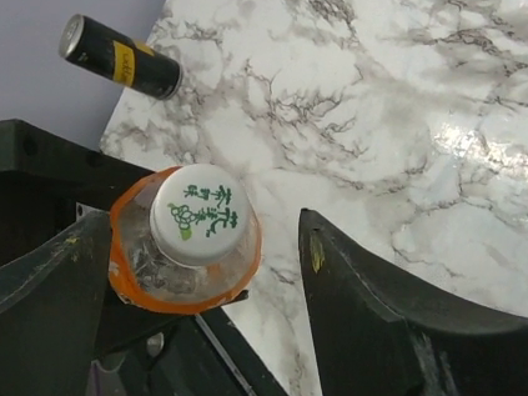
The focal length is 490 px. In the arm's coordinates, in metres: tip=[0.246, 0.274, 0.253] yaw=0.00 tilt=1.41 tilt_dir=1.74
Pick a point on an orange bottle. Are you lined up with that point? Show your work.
Orange bottle: at (182, 294)
Going straight down, the gripper lands at: (215, 227)
Error right in the picture ≈ -0.039 m
Error up in the picture ≈ -0.013 m
Picture right, in the arm's axes = (cos(yaw), sin(yaw)) = (cos(0.00), sin(0.00)) = (1.000, 0.000)
Picture up, in the arm's axes = (-sin(yaw), cos(yaw)) = (0.000, 1.000)
Move = error right × picture right + error up × picture up = -0.039 × (1.000, 0.000) + (-0.013) × (0.000, 1.000) = (-0.039, -0.013) m
Target = tip + move = (0.246, 0.274) + (-0.039, -0.013) = (0.207, 0.261) m
Distance to move = √((-0.039)² + (-0.013)²) = 0.041 m
Lined up (within 0.02 m)? 0.041 ≥ 0.02, so no
